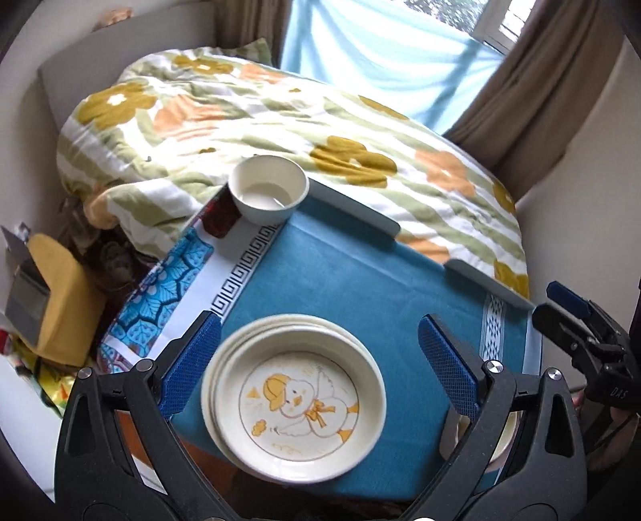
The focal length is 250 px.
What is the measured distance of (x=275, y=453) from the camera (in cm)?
19.7

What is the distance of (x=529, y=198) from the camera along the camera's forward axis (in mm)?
996

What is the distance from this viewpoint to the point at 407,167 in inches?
34.75

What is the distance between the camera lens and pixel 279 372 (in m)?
0.250

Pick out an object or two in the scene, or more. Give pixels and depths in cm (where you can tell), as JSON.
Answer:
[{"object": "blue table cloth", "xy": [361, 281], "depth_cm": 36.4}, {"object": "small white bowl", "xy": [269, 188], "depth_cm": 39.8}, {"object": "yellow box", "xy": [52, 297]}]

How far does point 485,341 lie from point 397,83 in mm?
1326

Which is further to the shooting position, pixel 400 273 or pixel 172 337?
pixel 400 273

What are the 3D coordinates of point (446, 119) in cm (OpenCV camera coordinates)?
(73.3, -74.0, 115.6)

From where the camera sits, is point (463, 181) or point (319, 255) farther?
point (463, 181)

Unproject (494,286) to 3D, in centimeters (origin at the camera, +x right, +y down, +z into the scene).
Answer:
(34.8, 7.9, 39.7)

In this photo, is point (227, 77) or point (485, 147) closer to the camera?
point (227, 77)

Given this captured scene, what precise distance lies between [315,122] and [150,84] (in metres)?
0.736

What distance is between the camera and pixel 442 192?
0.844 meters

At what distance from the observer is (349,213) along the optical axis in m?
0.420

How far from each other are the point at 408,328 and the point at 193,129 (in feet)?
2.826

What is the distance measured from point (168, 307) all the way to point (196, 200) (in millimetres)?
371

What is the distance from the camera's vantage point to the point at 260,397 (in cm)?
22.9

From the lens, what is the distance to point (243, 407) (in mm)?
218
